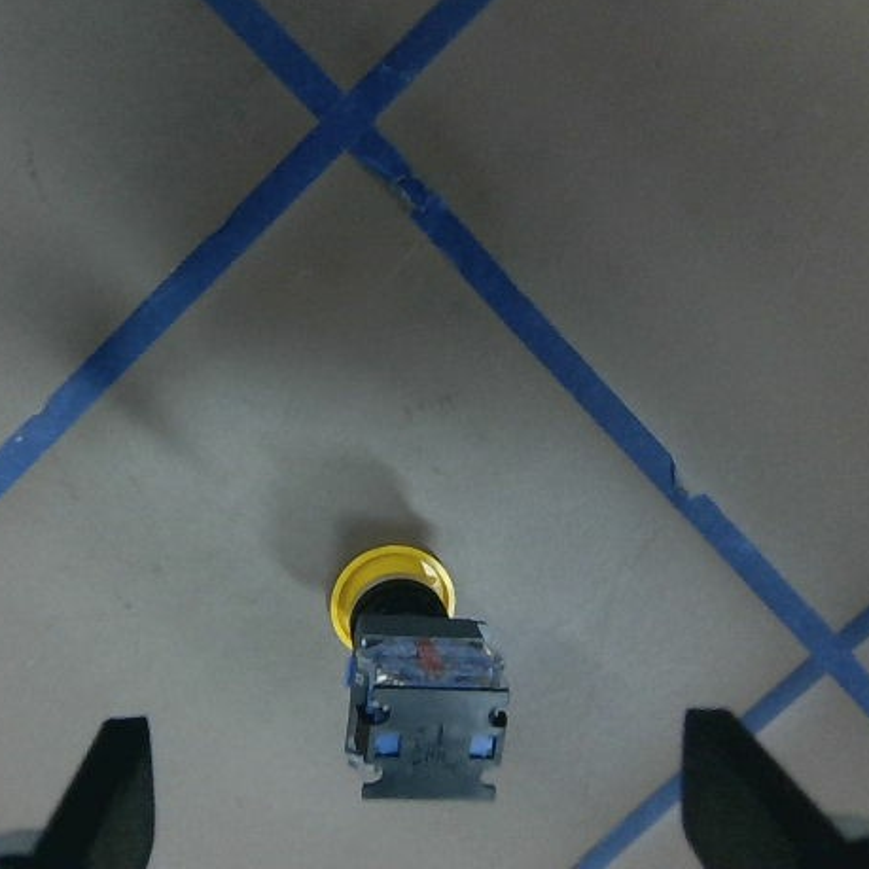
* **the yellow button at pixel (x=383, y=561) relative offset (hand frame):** 0.00 m left / 0.01 m up / 0.09 m forward
